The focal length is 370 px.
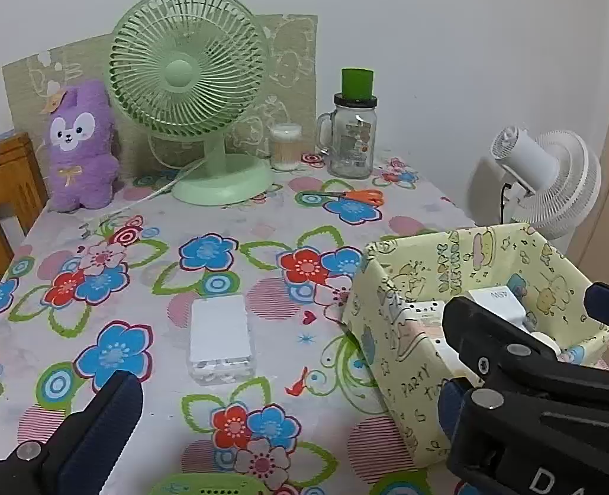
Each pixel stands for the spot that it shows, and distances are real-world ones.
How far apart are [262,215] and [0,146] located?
0.515m

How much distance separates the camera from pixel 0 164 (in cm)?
49.2

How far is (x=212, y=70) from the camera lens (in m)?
0.391

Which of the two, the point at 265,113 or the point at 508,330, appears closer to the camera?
the point at 508,330

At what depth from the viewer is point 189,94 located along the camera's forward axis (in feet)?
1.328

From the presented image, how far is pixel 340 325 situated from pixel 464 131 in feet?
2.243

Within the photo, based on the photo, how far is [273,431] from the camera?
0.252m

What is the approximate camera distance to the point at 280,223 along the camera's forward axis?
19.57 inches

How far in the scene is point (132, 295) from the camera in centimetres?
37.5

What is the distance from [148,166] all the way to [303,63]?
35.4 cm

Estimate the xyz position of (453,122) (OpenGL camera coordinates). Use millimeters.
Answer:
(354, 299, -783)

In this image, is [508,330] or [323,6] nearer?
[508,330]

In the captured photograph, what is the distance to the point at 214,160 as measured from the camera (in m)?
0.564

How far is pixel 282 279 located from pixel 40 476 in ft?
1.153

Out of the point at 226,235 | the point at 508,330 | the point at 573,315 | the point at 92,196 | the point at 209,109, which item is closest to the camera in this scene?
the point at 508,330

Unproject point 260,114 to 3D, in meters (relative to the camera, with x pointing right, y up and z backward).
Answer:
(-0.081, 0.255, -0.661)

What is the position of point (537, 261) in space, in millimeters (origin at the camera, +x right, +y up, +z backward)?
(232, -10, -310)

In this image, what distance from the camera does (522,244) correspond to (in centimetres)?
32.9

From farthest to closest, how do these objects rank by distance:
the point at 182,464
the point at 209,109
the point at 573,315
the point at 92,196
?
the point at 92,196
the point at 209,109
the point at 573,315
the point at 182,464

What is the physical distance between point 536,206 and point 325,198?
20.81 inches

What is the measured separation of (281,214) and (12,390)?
16.16 inches

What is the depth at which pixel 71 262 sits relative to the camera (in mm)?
423

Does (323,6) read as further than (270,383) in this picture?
Yes
